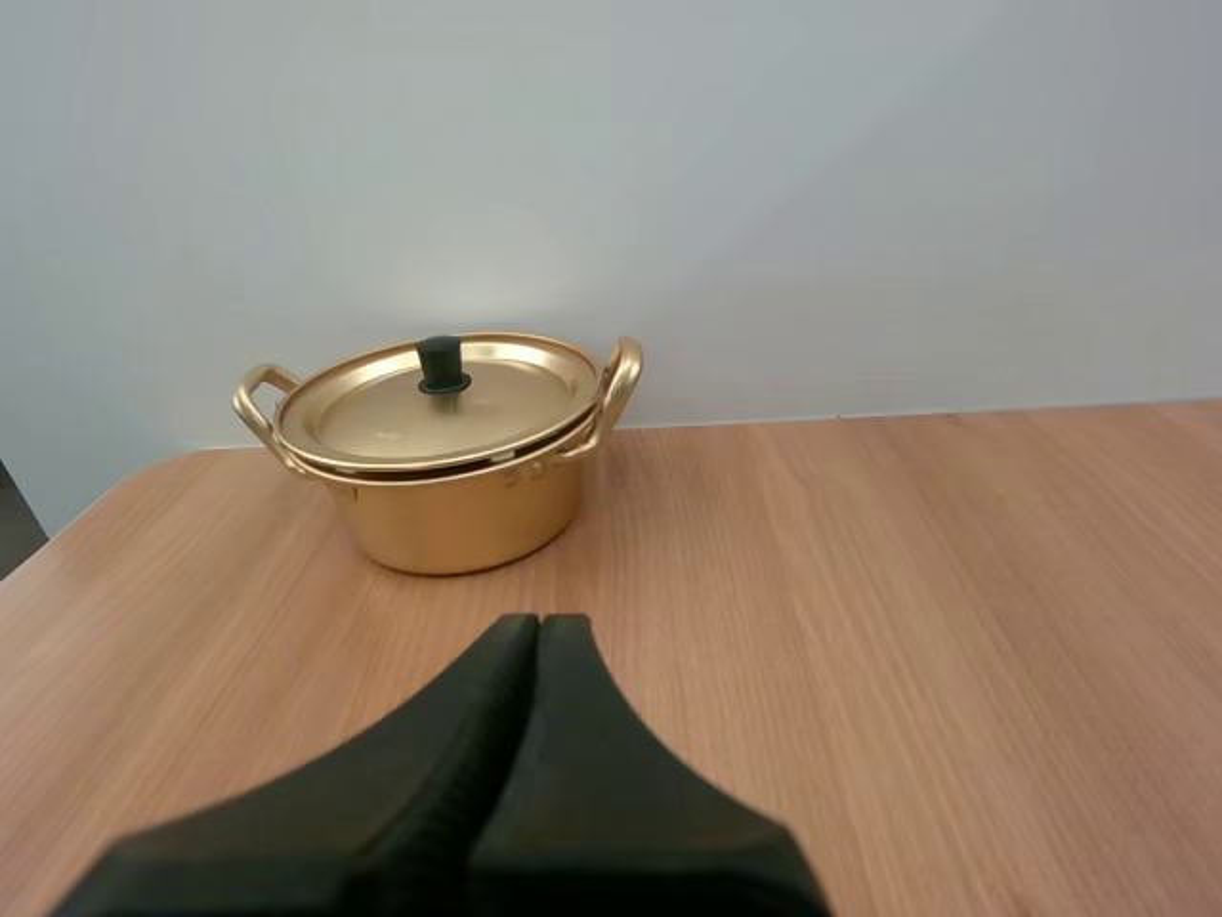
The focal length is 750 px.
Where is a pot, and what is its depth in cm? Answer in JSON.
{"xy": [459, 507], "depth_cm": 33.8}
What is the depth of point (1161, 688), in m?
0.284
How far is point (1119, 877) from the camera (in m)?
0.224
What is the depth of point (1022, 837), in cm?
23.6
